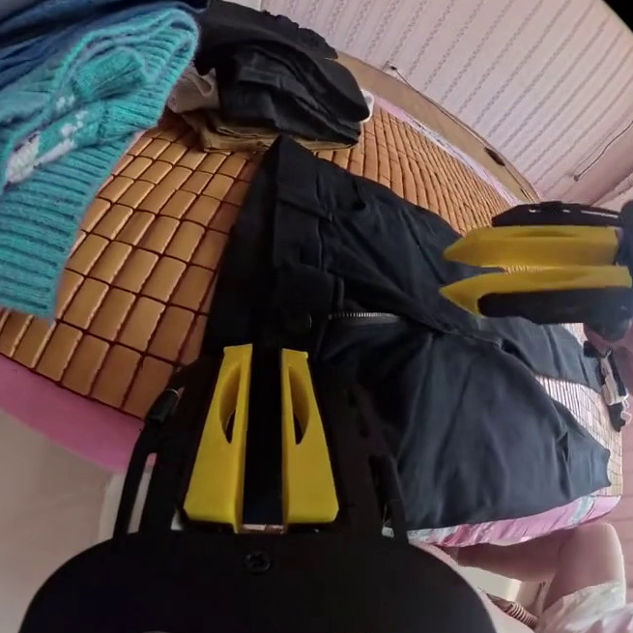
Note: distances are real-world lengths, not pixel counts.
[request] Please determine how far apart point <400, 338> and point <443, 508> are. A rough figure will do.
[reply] 0.15 metres.
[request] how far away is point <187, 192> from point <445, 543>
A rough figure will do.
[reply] 0.44 metres.
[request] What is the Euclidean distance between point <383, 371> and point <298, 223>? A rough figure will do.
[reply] 0.14 metres.
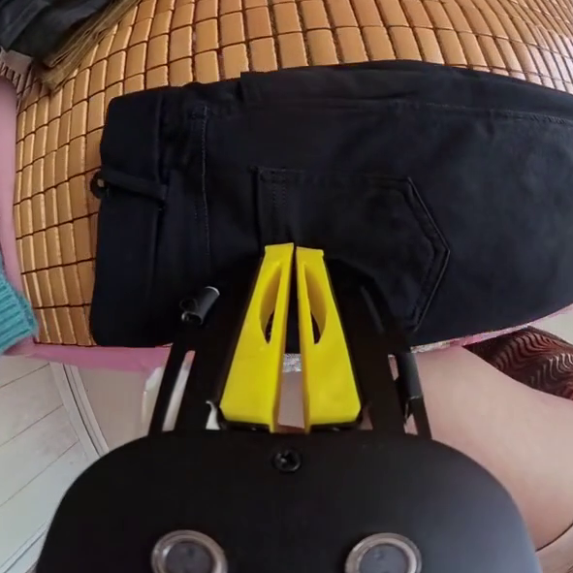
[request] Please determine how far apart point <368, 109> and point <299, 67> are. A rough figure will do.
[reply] 0.07 metres.
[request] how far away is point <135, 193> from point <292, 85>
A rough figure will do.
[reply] 0.13 metres.
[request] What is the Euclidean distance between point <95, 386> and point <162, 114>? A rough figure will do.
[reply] 1.10 metres.
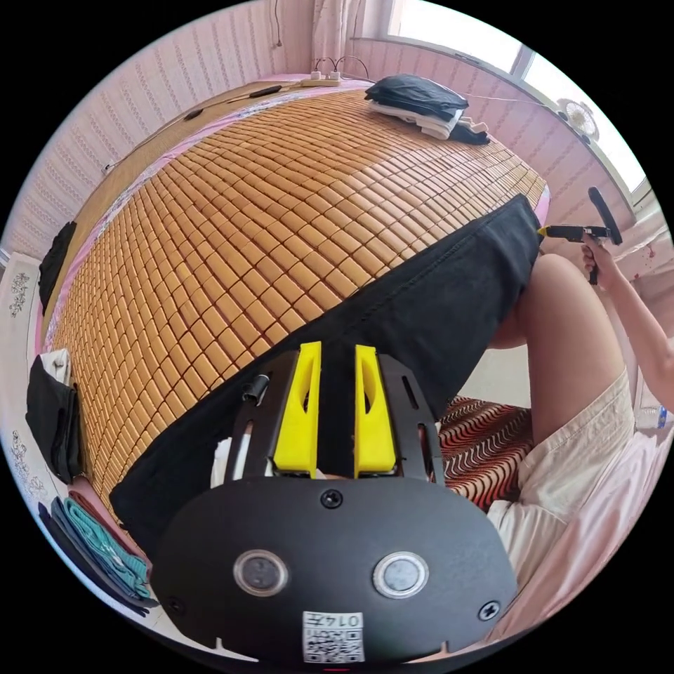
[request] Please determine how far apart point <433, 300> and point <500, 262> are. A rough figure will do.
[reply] 0.17 metres.
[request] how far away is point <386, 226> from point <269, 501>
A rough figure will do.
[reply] 0.30 metres.
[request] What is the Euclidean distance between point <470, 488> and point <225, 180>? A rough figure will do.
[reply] 0.67 metres.
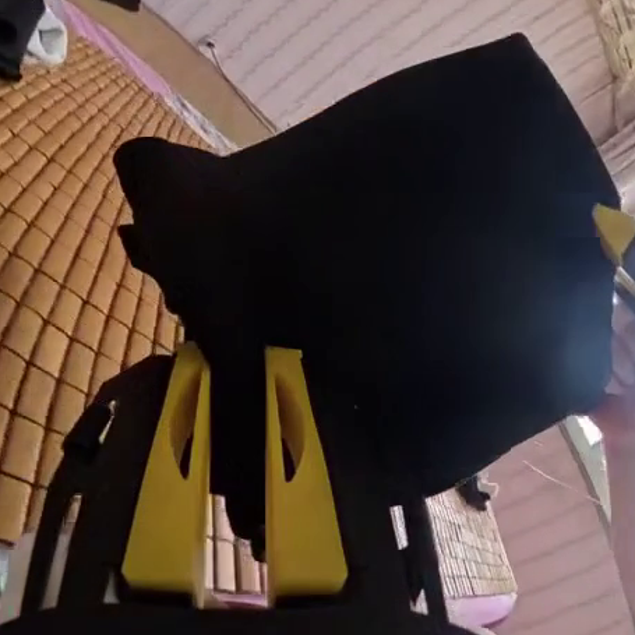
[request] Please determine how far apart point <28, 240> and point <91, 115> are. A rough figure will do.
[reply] 0.30 metres.
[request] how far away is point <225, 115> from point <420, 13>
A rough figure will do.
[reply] 1.21 metres.
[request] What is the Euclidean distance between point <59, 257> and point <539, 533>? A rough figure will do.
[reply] 1.89 metres.
